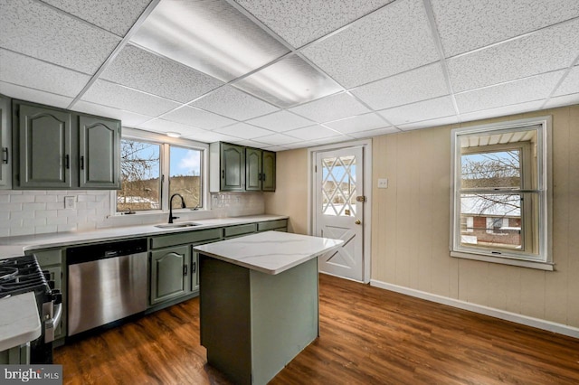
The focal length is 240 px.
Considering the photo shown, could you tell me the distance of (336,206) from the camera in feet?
13.1

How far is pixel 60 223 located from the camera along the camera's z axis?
8.68 ft

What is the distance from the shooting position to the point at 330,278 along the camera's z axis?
388 centimetres

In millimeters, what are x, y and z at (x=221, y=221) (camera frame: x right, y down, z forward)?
(-1026, 442, 3674)

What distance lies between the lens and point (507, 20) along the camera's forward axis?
1.20 m

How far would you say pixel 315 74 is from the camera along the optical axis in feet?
5.74

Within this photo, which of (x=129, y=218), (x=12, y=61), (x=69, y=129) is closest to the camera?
(x=12, y=61)

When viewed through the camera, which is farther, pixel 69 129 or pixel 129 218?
pixel 129 218

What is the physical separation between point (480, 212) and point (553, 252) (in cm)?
67

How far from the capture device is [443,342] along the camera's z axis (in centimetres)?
221

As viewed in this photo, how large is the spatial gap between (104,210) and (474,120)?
14.7 ft

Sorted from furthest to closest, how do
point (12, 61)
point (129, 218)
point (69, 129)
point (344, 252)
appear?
point (344, 252) → point (129, 218) → point (69, 129) → point (12, 61)

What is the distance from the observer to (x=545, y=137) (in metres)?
2.41

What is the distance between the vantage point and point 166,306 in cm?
290

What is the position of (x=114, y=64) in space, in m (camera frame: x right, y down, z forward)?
(-1.13, -0.82, 1.57)

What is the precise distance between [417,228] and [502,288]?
3.33 ft

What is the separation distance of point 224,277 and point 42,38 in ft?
5.67

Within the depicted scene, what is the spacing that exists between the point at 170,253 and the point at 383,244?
2804 millimetres

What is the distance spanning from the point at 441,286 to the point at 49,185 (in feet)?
14.4

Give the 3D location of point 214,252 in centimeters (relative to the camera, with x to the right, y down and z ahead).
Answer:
(-54, 44, 178)

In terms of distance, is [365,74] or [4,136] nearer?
[365,74]

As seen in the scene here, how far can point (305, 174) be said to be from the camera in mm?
4344
